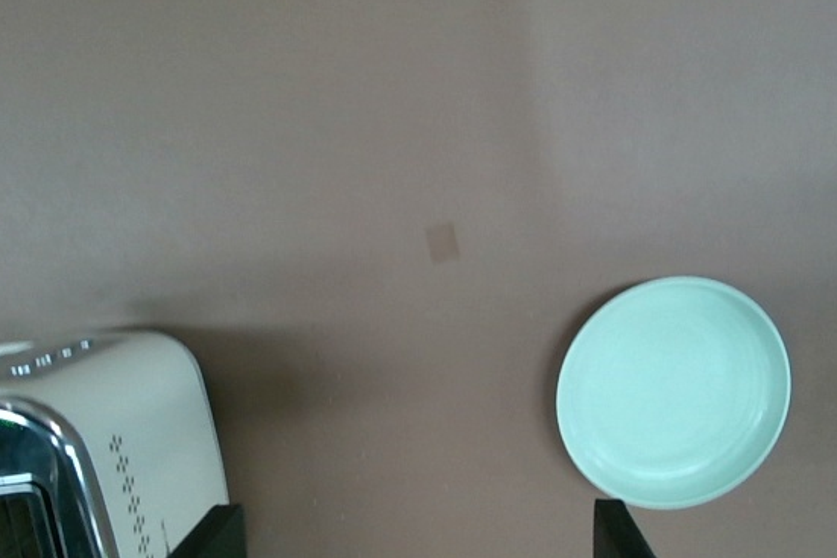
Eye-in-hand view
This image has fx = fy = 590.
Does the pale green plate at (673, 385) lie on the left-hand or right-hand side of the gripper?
right

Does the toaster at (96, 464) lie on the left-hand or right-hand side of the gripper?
left

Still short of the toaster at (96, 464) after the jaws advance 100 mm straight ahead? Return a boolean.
true

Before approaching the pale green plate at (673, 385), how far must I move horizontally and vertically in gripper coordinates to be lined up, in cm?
right by 19.2 cm, then down by 4.7 cm

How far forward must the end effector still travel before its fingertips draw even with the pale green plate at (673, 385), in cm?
~33.6 cm

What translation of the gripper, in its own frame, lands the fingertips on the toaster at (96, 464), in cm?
left by 19.3 cm, then down by 4.7 cm, then forward by 15.6 cm

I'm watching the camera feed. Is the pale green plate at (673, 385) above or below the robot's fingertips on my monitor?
above

